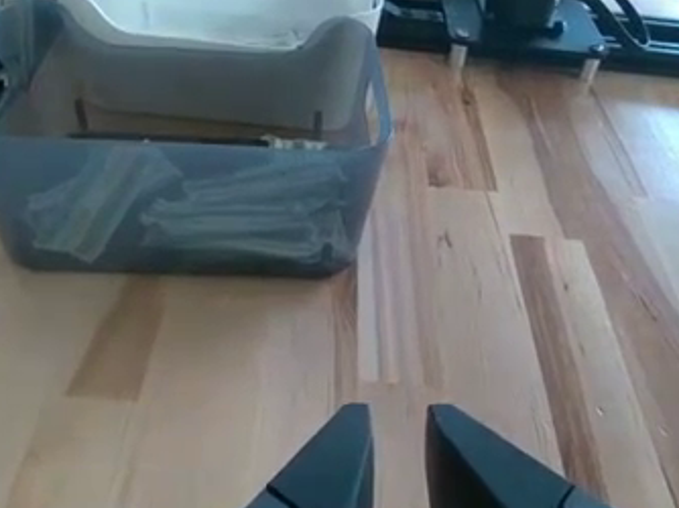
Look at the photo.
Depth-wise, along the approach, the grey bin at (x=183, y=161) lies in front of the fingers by 20 cm.
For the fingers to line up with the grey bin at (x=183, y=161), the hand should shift 8 cm to the left.
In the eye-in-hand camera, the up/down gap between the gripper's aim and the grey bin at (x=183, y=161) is 2 cm up.
